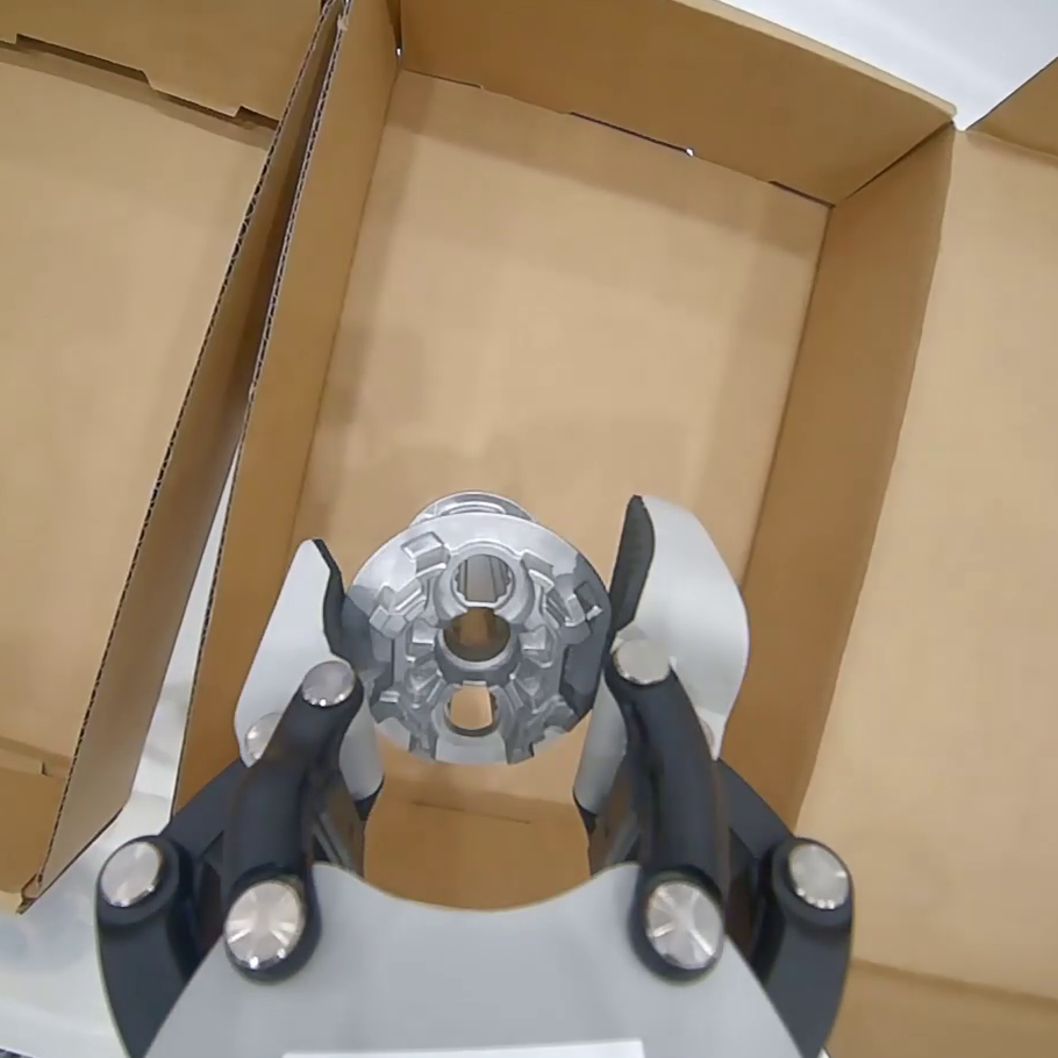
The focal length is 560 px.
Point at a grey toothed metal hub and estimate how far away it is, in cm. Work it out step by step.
Position in the image: (479, 599)
Opposite edges: (390, 540), (562, 733)
Span in pixels = √((562 − 390)² + (733 − 540)²) = 259 px
Actual span ≈ 5.5 cm
Depth = focal length × actual span ÷ span in pixels = 560 × 5.5 ÷ 259 = 11.9 cm
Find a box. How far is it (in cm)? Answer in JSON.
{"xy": [45, 121], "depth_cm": 21.2}
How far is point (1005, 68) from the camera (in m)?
0.286
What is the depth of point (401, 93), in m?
0.231
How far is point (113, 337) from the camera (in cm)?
22.0
